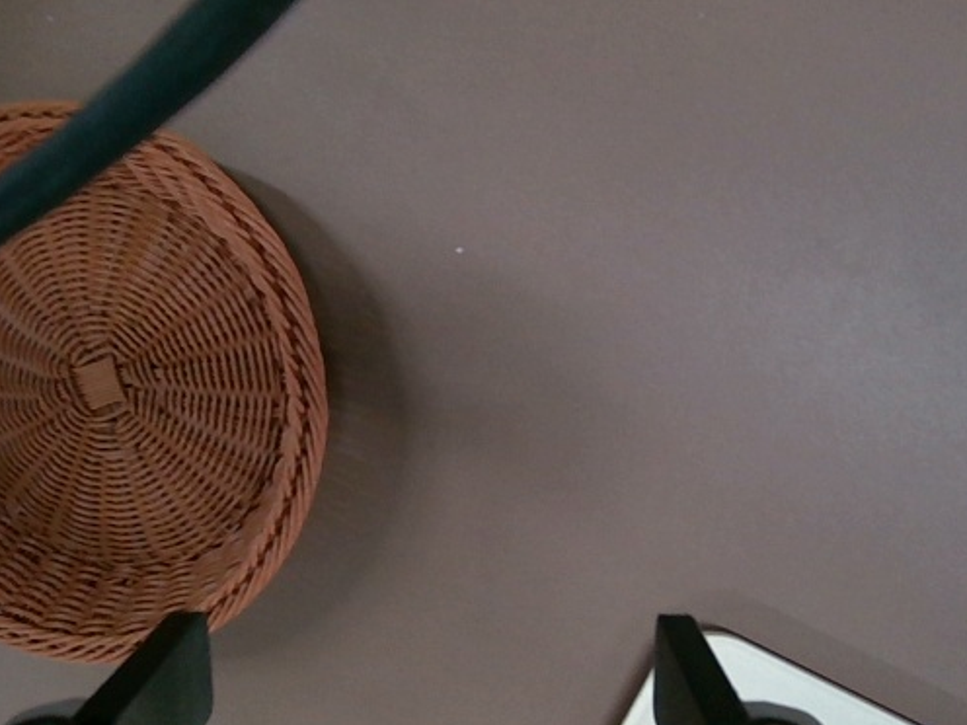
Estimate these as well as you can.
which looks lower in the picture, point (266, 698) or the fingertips Point (266, 698)
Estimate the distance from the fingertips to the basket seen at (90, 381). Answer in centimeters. Around 34.0cm
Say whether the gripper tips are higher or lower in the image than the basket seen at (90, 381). Lower
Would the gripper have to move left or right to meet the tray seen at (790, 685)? Right
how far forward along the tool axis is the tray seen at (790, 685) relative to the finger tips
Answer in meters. Around 0.211m
